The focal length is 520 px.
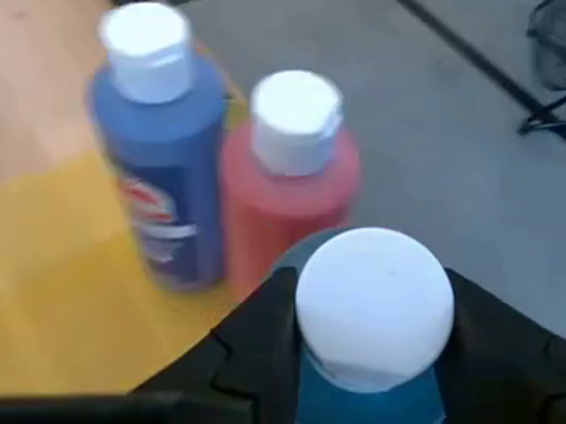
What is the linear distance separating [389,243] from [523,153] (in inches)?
61.99

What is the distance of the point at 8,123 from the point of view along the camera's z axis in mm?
354

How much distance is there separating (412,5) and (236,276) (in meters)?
1.84

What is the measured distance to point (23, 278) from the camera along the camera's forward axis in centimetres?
29.6

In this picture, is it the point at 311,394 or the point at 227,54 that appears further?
the point at 227,54

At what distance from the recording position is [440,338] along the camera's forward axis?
8.5cm

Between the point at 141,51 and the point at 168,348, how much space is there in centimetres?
16.9

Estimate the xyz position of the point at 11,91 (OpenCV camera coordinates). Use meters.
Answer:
(-0.186, -0.083, 0.368)

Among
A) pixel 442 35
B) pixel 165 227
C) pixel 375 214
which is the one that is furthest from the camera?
pixel 442 35

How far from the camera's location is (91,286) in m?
0.30

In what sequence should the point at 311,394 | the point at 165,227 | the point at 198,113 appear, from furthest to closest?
the point at 165,227 > the point at 198,113 > the point at 311,394

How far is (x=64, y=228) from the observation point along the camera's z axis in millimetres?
315

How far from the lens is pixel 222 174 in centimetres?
17.8

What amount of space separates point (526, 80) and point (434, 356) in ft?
5.99

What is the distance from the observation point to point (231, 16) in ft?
5.62

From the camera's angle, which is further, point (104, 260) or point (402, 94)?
point (402, 94)

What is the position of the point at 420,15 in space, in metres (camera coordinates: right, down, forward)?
(0.492, -0.706, 1.808)

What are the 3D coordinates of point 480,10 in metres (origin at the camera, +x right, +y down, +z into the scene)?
(0.735, -0.750, 1.856)

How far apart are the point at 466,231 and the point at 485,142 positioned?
13.12 inches

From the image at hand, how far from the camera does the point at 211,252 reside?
0.26 m

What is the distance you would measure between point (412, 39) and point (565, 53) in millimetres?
491

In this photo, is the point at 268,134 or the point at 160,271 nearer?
the point at 268,134

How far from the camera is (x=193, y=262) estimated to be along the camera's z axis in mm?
263
